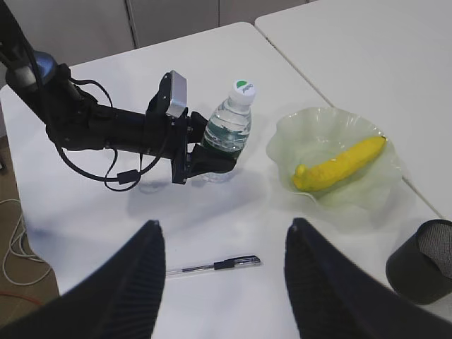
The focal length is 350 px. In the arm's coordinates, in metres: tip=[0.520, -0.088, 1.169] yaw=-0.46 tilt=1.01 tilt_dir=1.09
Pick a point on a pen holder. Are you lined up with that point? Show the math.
Pen holder: pixel (424, 261)
Going straight down, the gripper lands: below the image
Offset right in the image: about 0.259 m
Offset up in the image: about 0.076 m
Image right, in the arm's axes = (cos(yaw), sin(yaw)) = (cos(-0.46), sin(-0.46)) = (0.896, -0.444)
Image up, in the arm's axes = (-sin(yaw), cos(yaw)) = (0.444, 0.896)
Move = offset right * image right + offset up * image up = 0.259 * (0.896, -0.444) + 0.076 * (0.444, 0.896) = (0.266, -0.047) m
Target = tip + move = (0.520, -0.088) + (0.266, -0.047) = (0.786, -0.135) m
Length of the move = sqrt(0.266^2 + (-0.047)^2) = 0.270 m
Lined up (within 0.02 m)? 0.270 >= 0.02, so no
